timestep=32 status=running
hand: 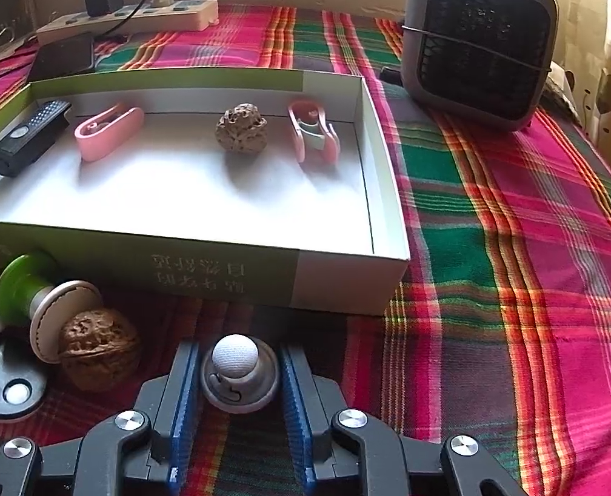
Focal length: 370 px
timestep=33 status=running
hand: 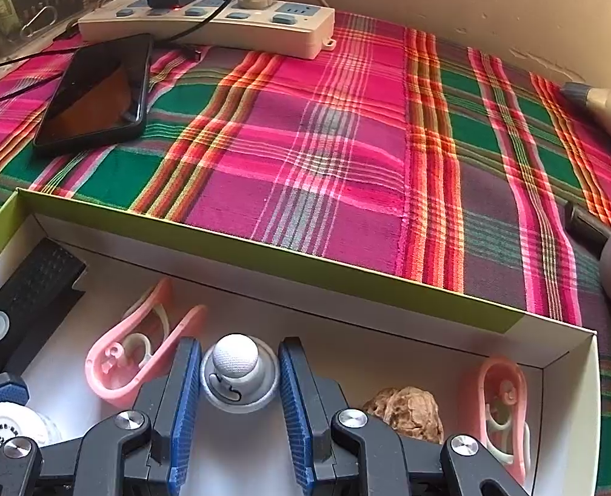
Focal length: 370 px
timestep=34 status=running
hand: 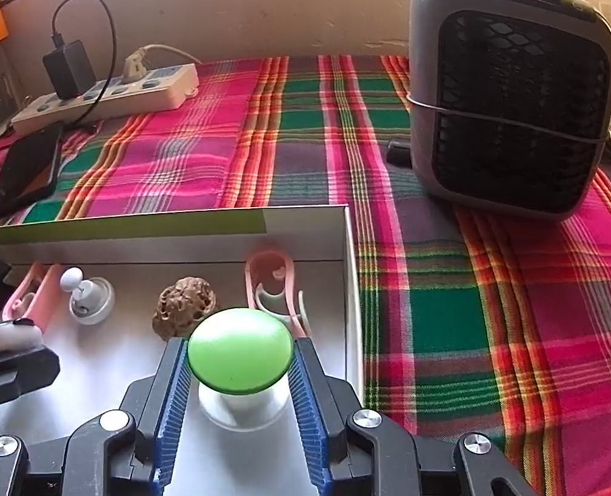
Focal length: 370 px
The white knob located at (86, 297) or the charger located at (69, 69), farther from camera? charger
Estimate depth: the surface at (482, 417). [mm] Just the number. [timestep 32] 123
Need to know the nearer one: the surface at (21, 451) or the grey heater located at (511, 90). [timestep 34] surface at (21, 451)
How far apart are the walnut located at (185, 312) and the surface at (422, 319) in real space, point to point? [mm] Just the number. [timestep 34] 104
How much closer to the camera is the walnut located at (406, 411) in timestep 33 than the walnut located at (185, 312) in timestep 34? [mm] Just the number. 40
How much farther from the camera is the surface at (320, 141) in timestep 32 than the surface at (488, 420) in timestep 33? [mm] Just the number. 95
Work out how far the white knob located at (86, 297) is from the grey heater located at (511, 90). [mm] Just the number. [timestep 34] 228
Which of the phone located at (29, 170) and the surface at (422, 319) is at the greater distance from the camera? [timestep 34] phone located at (29, 170)
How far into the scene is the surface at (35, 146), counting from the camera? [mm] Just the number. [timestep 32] 185
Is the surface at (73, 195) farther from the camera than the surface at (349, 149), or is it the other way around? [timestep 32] surface at (349, 149)
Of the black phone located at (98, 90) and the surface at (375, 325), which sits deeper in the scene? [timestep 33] black phone located at (98, 90)
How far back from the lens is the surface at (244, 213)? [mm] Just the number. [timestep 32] 176
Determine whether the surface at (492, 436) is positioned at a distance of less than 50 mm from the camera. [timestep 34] No.
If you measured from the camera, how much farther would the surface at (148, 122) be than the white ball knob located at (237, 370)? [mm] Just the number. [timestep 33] 109
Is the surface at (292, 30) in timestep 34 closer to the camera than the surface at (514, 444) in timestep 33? No.
